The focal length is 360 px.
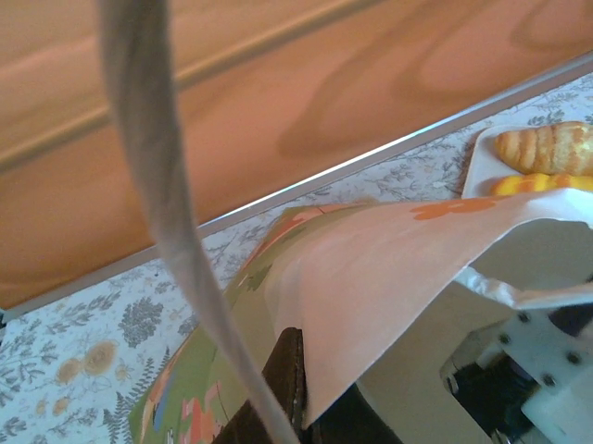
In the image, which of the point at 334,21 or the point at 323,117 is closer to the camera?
the point at 334,21

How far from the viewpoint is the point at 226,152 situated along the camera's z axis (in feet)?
1.50

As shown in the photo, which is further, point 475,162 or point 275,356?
point 475,162

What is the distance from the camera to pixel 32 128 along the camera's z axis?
367 millimetres

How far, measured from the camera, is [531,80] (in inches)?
19.80

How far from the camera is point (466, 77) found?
0.48m

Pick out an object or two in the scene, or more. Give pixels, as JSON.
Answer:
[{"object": "paper bag", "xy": [371, 268]}, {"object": "white cord handle", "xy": [153, 185]}]

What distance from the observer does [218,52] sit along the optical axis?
1.221ft

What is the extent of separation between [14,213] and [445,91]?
569mm

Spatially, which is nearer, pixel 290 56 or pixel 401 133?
pixel 290 56

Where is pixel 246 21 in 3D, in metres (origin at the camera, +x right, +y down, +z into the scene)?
(-0.051, -0.199, 0.358)

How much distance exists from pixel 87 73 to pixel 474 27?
439 millimetres

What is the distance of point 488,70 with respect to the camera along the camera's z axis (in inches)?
19.08

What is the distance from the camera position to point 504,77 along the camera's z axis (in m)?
0.50

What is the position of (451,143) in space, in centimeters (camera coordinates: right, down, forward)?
(20.1, -10.0, 46.7)

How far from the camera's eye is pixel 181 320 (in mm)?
417

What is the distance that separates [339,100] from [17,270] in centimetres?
49.2

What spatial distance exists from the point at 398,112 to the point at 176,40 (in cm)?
29.5
